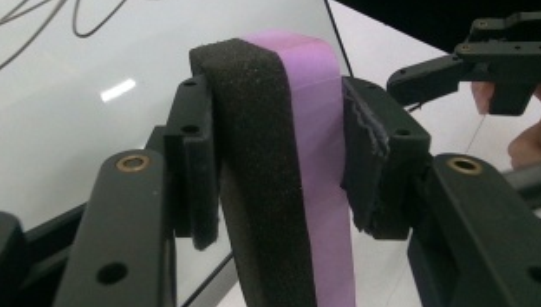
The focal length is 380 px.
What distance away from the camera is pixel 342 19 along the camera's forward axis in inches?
18.32

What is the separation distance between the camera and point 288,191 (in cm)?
10.2

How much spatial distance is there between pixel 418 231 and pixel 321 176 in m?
0.03

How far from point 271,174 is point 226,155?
1.3 cm

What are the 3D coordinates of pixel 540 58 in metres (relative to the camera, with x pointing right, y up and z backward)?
(0.132, 0.047, -0.188)

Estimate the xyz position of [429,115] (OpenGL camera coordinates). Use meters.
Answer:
(0.152, 0.037, -0.366)

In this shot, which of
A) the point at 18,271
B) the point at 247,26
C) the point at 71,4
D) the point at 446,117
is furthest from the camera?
the point at 446,117

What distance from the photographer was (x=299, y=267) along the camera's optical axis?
0.11m

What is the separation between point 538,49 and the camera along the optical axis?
19.0 centimetres

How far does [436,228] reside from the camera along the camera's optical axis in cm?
7.8

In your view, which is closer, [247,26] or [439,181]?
[439,181]

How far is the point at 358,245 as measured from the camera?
0.864ft

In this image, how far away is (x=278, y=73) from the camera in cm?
9.5

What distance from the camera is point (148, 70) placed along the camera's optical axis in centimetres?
17.7

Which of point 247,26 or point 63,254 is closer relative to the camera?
point 63,254

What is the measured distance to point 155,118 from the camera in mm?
180

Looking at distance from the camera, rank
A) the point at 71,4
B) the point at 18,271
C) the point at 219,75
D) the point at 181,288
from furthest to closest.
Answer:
1. the point at 181,288
2. the point at 71,4
3. the point at 219,75
4. the point at 18,271

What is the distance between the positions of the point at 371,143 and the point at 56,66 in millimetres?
130

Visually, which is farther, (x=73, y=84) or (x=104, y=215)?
(x=73, y=84)

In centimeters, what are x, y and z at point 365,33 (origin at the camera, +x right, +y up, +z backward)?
(11.2, 14.3, -45.0)

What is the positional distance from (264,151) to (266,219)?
1.9 centimetres

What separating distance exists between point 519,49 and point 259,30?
139 millimetres

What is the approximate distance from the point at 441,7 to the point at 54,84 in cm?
84.1
